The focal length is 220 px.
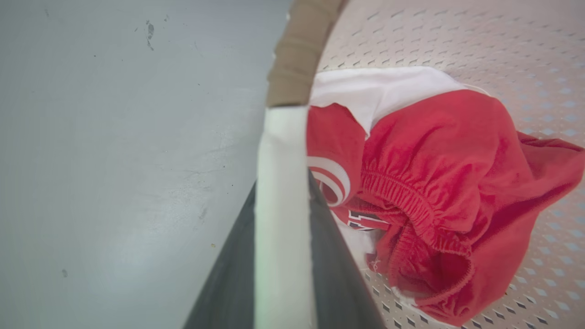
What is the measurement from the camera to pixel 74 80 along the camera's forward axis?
23.3 cm

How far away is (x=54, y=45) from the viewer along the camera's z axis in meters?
0.237

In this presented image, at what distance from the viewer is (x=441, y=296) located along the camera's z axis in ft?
0.596
